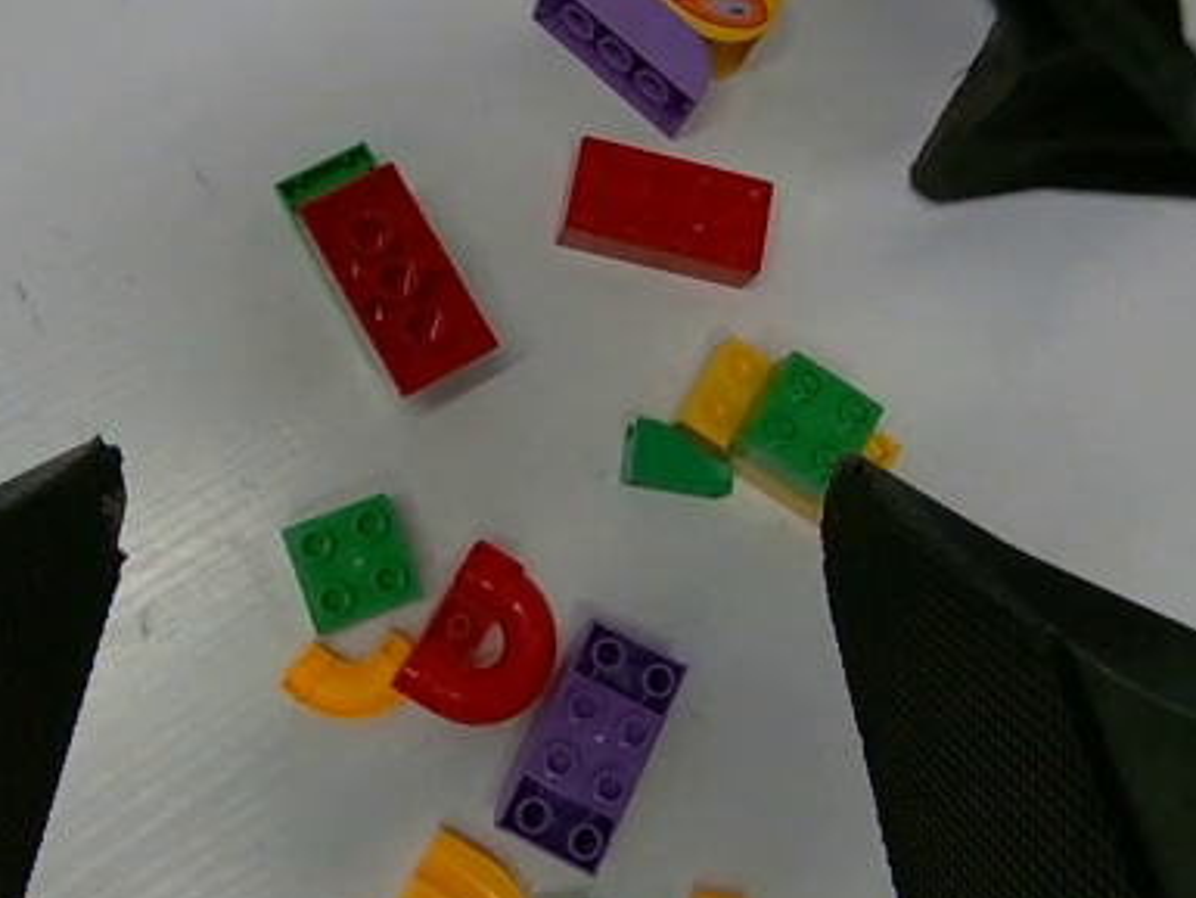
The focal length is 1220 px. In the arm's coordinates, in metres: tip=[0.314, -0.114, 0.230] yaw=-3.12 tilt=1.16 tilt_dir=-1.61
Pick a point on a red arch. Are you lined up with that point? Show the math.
Red arch: at (483, 635)
Going straight down, the gripper lands at: (406, 582)
Gap right in the picture ≈ 0.023 m
Gap up in the picture ≈ -0.013 m
Picture right, in the arm's axes = (cos(yaw), sin(yaw)) = (cos(-3.12), sin(-3.12)) = (-1.000, -0.022)
Picture up, in the arm's axes = (-sin(yaw), cos(yaw)) = (0.022, -1.000)
Move = gap right × picture right + gap up × picture up = 0.023 × (-1.000, -0.022) + (-0.013) × (0.022, -1.000) = (-0.023, 0.012) m
Goal = tip + move = (0.314, -0.114) + (-0.023, 0.012) = (0.291, -0.102) m
Length of the move = √((-0.023)² + 0.012²) = 0.026 m
Lined up (within 0.02 m)? 0.026 ≥ 0.02, so no
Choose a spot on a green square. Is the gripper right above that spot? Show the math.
Green square: at (355, 563)
Going straight down, the gripper lands at: (406, 582)
Gap right in the picture ≈ -0.015 m
Gap up in the picture ≈ 0.005 m
Picture right, in the arm's axes = (cos(yaw), sin(yaw)) = (cos(-3.12), sin(-3.12)) = (-1.000, -0.022)
Picture up, in the arm's axes = (-sin(yaw), cos(yaw)) = (0.022, -1.000)
Move = gap right × picture right + gap up × picture up = -0.015 × (-1.000, -0.022) + 0.005 × (0.022, -1.000) = (0.015, -0.005) m
Goal = tip + move = (0.314, -0.114) + (0.015, -0.005) = (0.329, -0.119) m
Length of the move = √(0.015² + (-0.005)²) = 0.016 m
Lined up (within 0.02 m)? 0.016 < 0.02, so yes
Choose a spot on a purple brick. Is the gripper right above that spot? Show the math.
Purple brick: at (598, 741)
Going straight down, the gripper lands at: (406, 582)
Gap right in the picture ≈ 0.055 m
Gap up in the picture ≈ -0.042 m
Picture right, in the arm's axes = (cos(yaw), sin(yaw)) = (cos(-3.12), sin(-3.12)) = (-1.000, -0.022)
Picture up, in the arm's axes = (-sin(yaw), cos(yaw)) = (0.022, -1.000)
Move = gap right × picture right + gap up × picture up = 0.055 × (-1.000, -0.022) + (-0.042) × (0.022, -1.000) = (-0.056, 0.041) m
Goal = tip + move = (0.314, -0.114) + (-0.056, 0.041) = (0.258, -0.073) m
Length of the move = √((-0.056)² + 0.041²) = 0.069 m
Lined up (within 0.02 m)? 0.069 ≥ 0.02, so no
